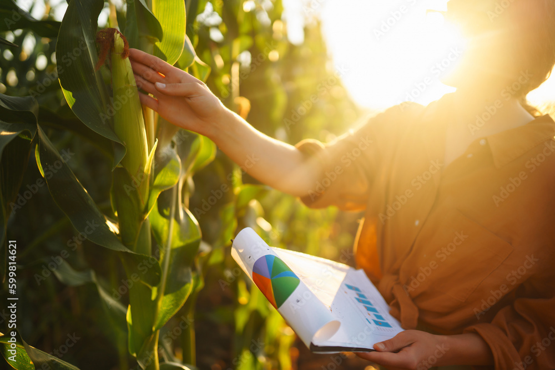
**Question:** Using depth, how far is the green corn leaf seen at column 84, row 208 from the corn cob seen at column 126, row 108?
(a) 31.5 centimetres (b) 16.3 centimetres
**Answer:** (b)

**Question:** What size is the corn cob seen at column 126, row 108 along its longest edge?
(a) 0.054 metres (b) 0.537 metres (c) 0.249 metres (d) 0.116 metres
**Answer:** (c)

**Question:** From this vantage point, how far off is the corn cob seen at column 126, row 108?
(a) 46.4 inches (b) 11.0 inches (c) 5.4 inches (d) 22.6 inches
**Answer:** (d)

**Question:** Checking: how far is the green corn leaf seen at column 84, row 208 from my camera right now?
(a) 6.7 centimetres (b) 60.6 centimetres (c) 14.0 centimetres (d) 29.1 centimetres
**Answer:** (b)

